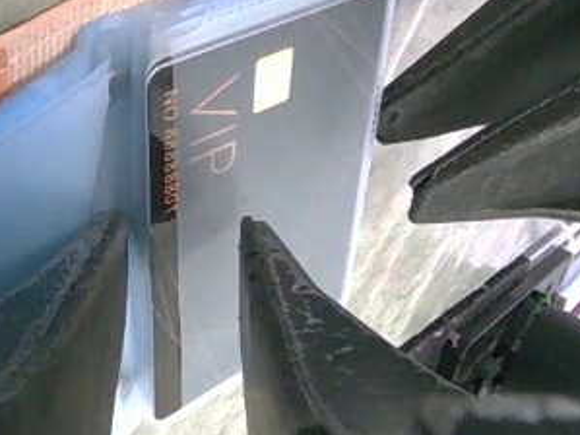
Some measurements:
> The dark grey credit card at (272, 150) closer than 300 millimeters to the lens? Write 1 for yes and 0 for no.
1
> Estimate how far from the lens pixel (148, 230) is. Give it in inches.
5.6 inches
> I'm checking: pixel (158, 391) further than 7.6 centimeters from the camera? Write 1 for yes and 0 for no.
1
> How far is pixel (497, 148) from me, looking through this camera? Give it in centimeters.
16.0 centimeters
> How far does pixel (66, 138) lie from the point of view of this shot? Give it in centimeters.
12.4 centimeters
